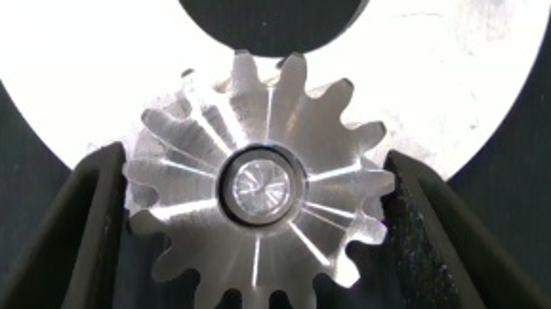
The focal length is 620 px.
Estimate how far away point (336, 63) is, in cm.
14.0
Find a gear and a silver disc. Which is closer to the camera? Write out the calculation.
Gear: pixel (267, 184), depth ≈ 10.8 cm
Silver disc: pixel (94, 37), depth ≈ 13.5 cm
Compare the depths: 10.8 < 13.5
Answer: gear
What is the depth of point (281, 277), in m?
0.109
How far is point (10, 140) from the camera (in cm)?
14.8
